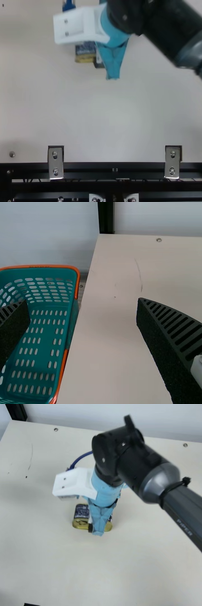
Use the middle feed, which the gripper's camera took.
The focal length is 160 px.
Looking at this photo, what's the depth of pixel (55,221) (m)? 0.503 m
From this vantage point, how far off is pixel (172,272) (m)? 0.415 m
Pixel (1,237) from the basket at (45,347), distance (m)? 0.429 m
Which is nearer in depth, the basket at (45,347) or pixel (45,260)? The basket at (45,347)
